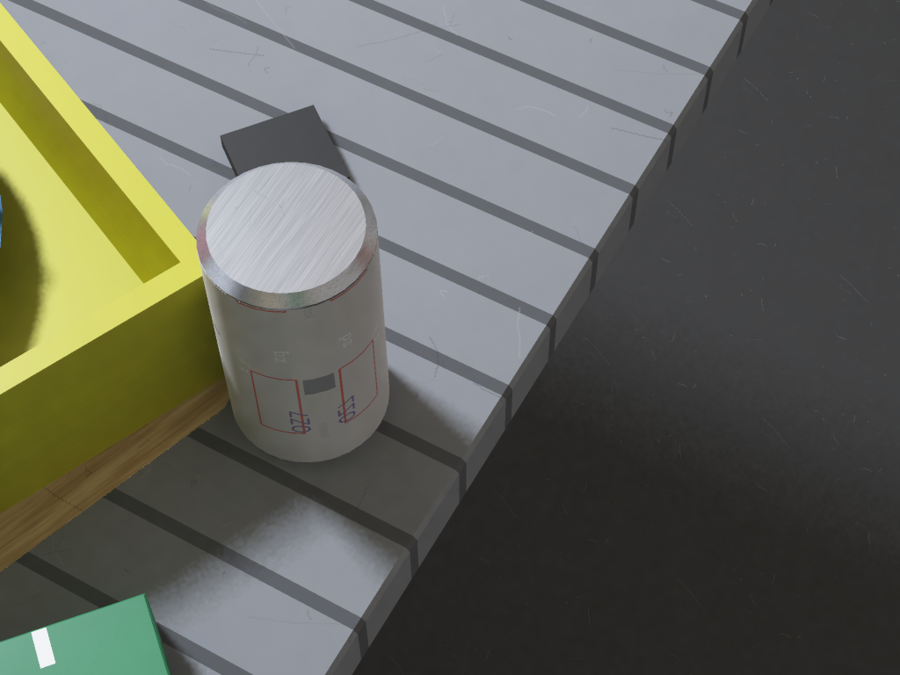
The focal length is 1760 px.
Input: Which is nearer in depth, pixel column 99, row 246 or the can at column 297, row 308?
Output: the can at column 297, row 308
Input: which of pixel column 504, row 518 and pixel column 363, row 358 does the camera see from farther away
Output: pixel column 504, row 518
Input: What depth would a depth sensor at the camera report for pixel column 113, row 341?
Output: roughly 67.7 cm
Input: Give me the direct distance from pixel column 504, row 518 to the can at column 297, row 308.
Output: roughly 108.3 cm
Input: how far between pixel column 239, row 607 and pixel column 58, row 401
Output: roughly 10.7 cm
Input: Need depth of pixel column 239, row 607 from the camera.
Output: roughly 68.9 cm
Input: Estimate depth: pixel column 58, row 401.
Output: roughly 68.2 cm
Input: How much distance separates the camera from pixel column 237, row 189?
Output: roughly 64.7 cm
